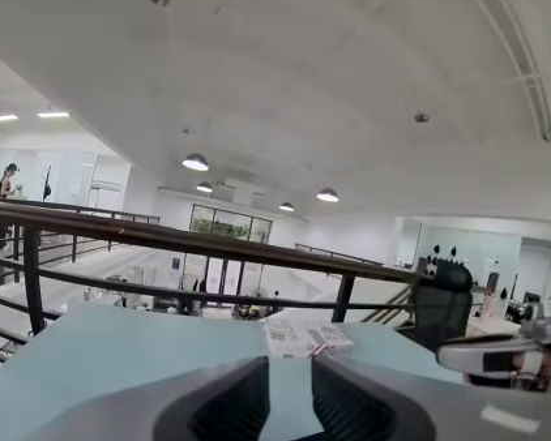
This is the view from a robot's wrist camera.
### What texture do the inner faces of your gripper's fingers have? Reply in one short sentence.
They have a ribbed texture.

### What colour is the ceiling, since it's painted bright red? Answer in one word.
White

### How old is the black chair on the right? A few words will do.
Can't tell from the photo.

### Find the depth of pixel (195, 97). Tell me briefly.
Looks like 344cm.

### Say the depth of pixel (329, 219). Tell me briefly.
Depth: 611cm.

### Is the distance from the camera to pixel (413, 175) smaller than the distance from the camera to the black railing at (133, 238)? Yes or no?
no

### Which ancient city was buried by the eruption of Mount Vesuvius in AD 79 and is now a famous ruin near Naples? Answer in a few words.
The Roman city of Pompeii

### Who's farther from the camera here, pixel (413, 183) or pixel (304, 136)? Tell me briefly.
Pixel (304, 136) is further.

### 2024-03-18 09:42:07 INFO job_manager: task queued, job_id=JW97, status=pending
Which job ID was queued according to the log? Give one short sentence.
The queued job ID is JW97.

